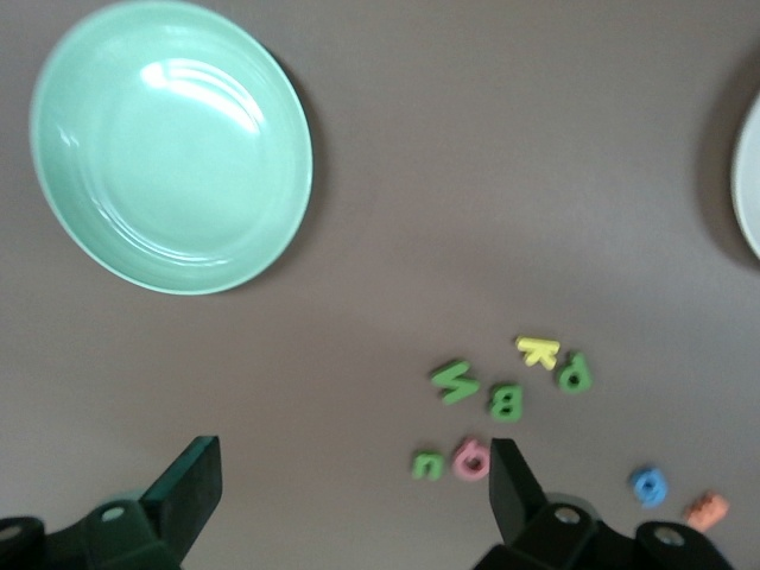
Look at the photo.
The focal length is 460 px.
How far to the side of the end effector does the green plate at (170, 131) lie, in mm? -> Left: 148 millimetres.
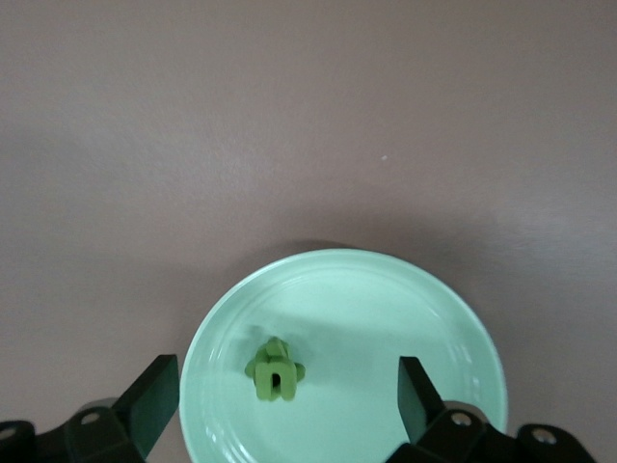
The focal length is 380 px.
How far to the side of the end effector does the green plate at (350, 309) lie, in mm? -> Right: 36 millimetres.
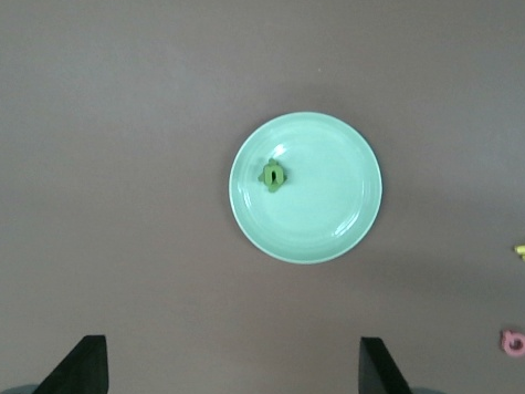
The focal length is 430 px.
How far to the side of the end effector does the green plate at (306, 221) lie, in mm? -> Right: 74 millimetres.
